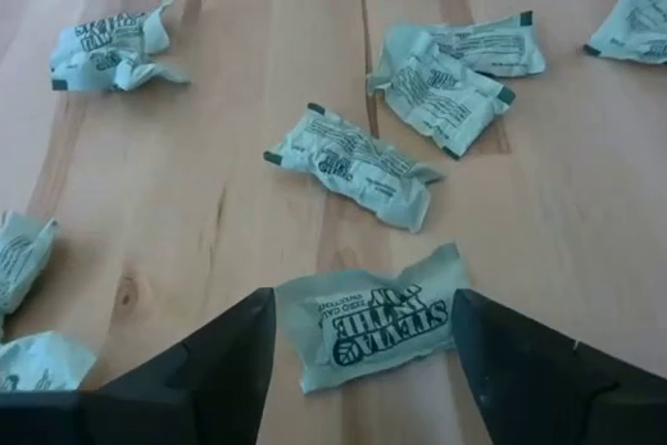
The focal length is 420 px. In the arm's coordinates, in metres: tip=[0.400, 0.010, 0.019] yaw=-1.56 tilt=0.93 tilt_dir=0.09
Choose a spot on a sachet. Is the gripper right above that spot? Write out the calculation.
Sachet: pixel (313, 353)
Going straight down, the gripper lands at: (367, 313)
Offset right in the picture: about -0.015 m
Offset up in the picture: about -0.009 m
Picture right, in the arm's axes = (cos(yaw), sin(yaw)) = (cos(-1.56), sin(-1.56)) = (0.011, -1.000)
Picture up, in the arm's axes = (-sin(yaw), cos(yaw)) = (1.000, 0.011)
Move = offset right * picture right + offset up * picture up = -0.015 * (0.011, -1.000) + (-0.009) * (1.000, 0.011) = (-0.009, 0.015) m
Goal = tip + move = (0.400, 0.010) + (-0.009, 0.015) = (0.391, 0.025) m
Distance to move = sqrt((-0.009)^2 + 0.015^2) = 0.017 m
Lined up (within 0.02 m)? 0.017 < 0.02, so yes
